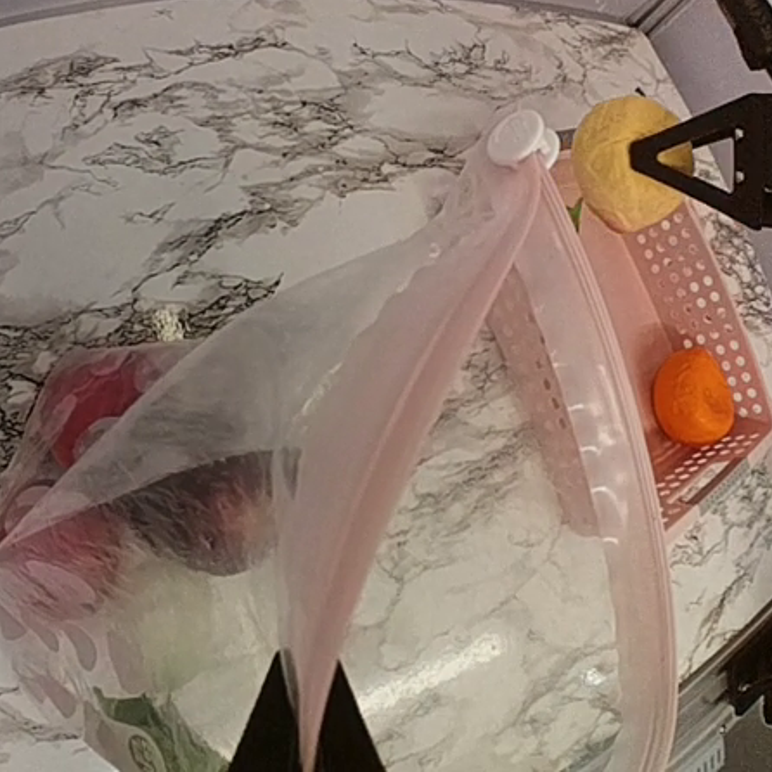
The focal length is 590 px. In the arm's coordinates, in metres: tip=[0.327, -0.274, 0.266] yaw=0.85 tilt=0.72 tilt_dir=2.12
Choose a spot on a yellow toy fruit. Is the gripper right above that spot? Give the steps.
Yellow toy fruit: pixel (627, 199)
Spot straight below the gripper: (200, 560)
Gap right in the image ~ 0.209 m
Gap up in the image ~ 0.185 m
Image right, in the arm's axes = (cos(yaw), sin(yaw)) = (cos(0.85), sin(0.85)) = (0.660, 0.751)
Image up, in the arm's axes = (-sin(yaw), cos(yaw)) = (-0.751, 0.660)
Move = gap right * image right + gap up * image up = 0.209 * (0.660, 0.751) + 0.185 * (-0.751, 0.660) = (-0.001, 0.279) m
Goal = tip + move = (0.327, -0.274) + (-0.001, 0.279) = (0.326, 0.005) m
Length of the move = sqrt((-0.001)**2 + 0.279**2) = 0.279 m
Lined up (within 0.02 m)? 0.279 >= 0.02, so no
